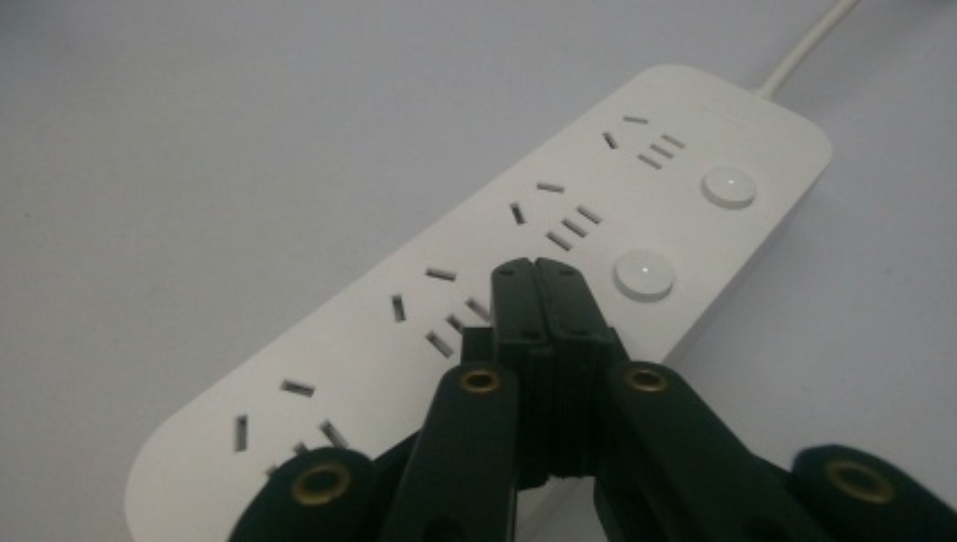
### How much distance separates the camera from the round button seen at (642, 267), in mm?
123 mm

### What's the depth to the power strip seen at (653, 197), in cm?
13.9 cm

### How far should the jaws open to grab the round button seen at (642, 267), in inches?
0.6 in

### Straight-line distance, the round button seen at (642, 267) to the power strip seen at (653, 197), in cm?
2.7 cm

